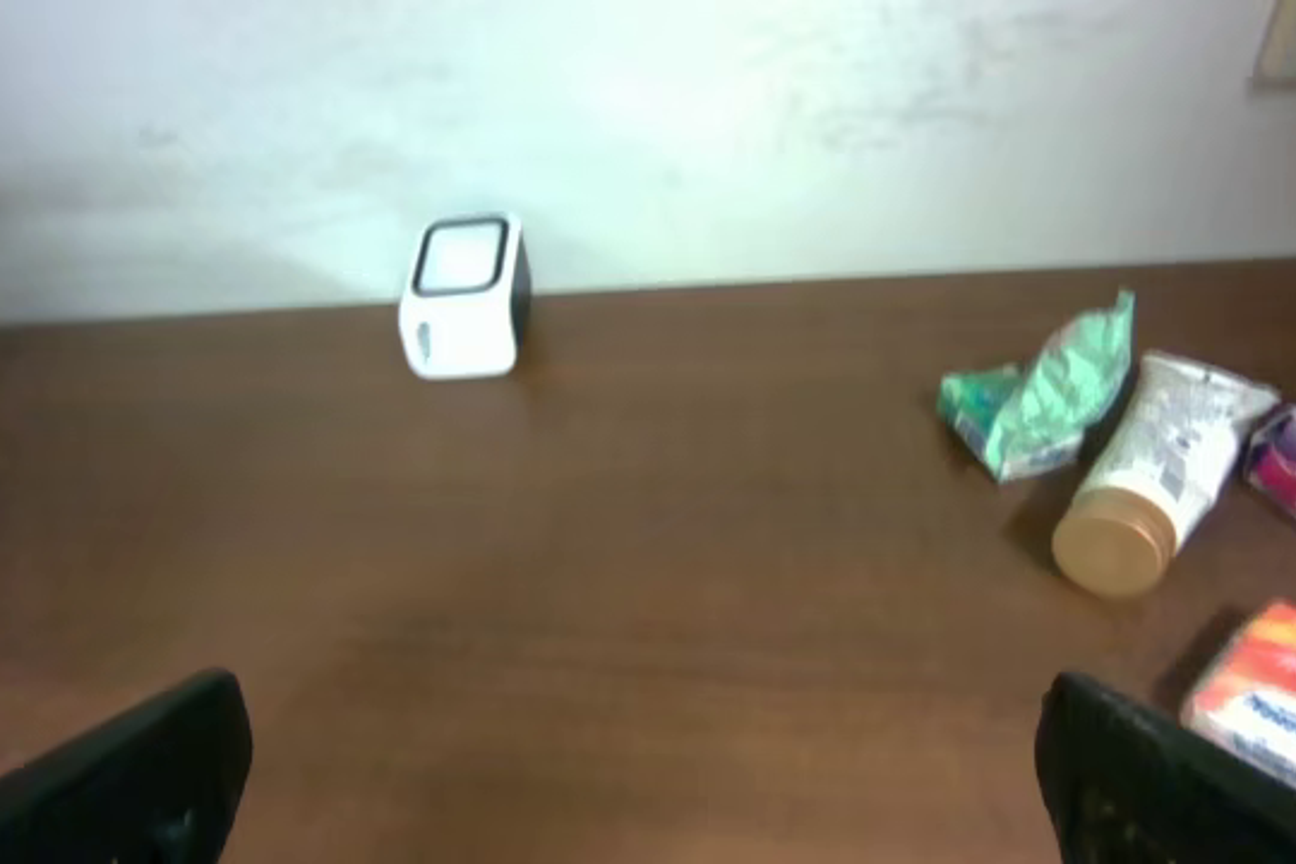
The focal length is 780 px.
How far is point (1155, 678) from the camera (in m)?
0.35
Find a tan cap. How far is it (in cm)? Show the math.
Location: (1114, 536)
Edges: (1090, 590), (1137, 495)
Span in the image = √((1137 − 1090)² + (590 − 495)²) = 106 px
Real span ≈ 5.3 cm
Distance from the camera = focal length × real span ÷ span in the image = 780 × 5.3 ÷ 106 = 39.0 cm
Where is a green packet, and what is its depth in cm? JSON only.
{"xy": [1018, 411], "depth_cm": 42.7}
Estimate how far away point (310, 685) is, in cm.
40.7
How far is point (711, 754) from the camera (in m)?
0.35
